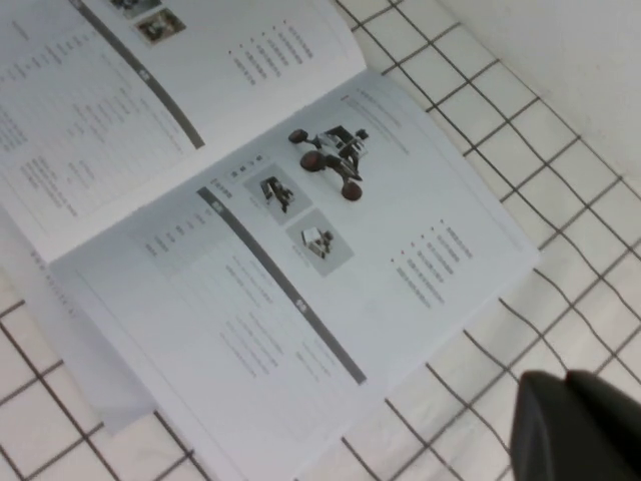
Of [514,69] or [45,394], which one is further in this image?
[514,69]

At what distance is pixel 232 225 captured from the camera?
416 mm

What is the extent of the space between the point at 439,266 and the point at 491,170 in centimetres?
9.7

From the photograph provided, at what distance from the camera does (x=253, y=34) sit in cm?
45.9

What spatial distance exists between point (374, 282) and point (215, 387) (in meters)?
0.13

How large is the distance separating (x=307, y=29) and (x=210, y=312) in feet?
0.77

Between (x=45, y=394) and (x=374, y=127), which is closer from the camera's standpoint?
(x=45, y=394)

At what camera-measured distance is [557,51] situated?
0.49 meters

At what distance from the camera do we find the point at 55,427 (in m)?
0.36

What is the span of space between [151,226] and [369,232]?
151mm

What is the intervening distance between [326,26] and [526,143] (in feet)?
0.61

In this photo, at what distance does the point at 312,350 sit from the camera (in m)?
0.40

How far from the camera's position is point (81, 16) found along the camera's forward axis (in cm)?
44.2

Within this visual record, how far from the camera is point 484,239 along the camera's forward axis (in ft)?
1.49

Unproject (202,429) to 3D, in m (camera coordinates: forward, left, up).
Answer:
(0.372, 0.070, -0.107)

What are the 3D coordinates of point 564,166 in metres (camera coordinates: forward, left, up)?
(0.495, -0.198, 0.070)

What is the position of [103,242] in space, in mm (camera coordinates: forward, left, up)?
(402, 141, 8)

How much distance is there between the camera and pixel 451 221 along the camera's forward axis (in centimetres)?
45.4

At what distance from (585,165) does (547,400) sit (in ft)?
1.46

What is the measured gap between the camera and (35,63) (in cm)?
42.3
